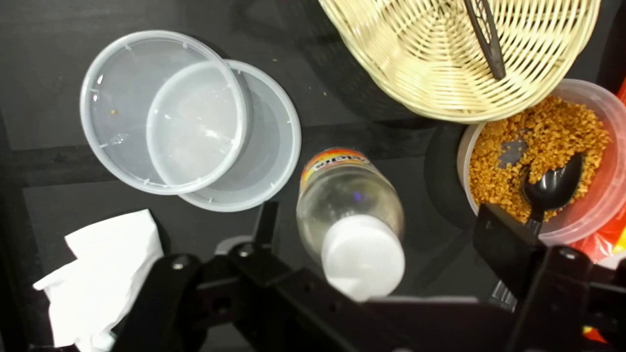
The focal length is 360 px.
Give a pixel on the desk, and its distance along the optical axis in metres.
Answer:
(44,118), 0.282 metres

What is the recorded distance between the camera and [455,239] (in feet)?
0.97

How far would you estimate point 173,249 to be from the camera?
0.30m

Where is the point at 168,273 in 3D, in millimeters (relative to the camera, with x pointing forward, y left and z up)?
(100, 40, -27)

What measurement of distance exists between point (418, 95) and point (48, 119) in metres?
0.28

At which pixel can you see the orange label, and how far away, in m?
(337,157), 0.231 m

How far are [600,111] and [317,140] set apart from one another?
0.20 meters

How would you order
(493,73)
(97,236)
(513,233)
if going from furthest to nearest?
(97,236) > (493,73) > (513,233)

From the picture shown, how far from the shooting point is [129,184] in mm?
272

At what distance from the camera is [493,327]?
0.09m

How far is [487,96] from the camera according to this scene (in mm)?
233

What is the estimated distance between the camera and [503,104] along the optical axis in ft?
0.74

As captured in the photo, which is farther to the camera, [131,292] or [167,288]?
[131,292]

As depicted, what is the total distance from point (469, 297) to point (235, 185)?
0.722 feet

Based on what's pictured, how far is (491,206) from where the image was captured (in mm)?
150

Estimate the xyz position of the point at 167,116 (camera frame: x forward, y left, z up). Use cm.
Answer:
(27.4, 11.1, 4.6)

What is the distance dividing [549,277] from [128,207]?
296mm

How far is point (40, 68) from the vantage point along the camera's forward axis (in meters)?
0.27

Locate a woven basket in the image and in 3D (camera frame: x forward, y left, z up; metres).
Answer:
(430, 58), at (0.260, -0.084, 0.085)

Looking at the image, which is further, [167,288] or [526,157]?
[526,157]

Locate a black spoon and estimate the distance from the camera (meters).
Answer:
[552,187], 0.262 meters
